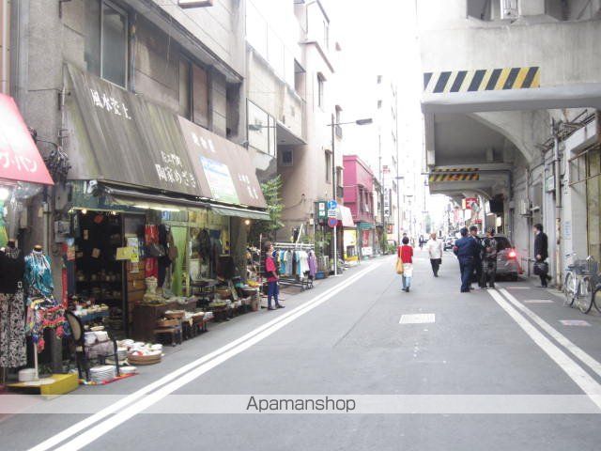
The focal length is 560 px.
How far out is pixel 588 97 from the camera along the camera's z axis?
33.0ft

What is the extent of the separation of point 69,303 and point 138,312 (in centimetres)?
156

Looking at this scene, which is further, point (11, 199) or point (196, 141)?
point (196, 141)

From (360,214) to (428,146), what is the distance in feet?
81.0

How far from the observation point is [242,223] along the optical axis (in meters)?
17.5

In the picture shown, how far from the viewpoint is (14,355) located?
24.0 ft

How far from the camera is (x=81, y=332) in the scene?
7750mm

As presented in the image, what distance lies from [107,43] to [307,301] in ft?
30.4

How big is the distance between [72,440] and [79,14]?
7330mm

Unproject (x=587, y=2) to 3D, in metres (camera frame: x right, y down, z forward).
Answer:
(7.01, -5.45, 13.65)

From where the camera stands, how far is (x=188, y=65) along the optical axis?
14594 millimetres

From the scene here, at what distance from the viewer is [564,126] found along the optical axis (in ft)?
50.2

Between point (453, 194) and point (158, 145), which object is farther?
point (453, 194)

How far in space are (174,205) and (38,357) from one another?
381 cm

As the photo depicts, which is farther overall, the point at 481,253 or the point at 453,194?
the point at 453,194

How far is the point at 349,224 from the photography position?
38.8 m

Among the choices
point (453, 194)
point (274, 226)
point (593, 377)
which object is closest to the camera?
point (593, 377)

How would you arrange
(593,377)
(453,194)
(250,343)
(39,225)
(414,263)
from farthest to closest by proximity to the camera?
(453,194) → (414,263) → (250,343) → (39,225) → (593,377)

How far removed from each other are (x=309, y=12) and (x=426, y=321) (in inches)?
952

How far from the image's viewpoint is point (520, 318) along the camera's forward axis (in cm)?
1165

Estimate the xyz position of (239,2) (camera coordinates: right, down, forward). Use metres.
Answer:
(-1.86, -6.86, 17.19)

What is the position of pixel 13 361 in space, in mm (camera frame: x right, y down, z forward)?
(-3758, 1777, 7320)

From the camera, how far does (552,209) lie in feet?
60.7
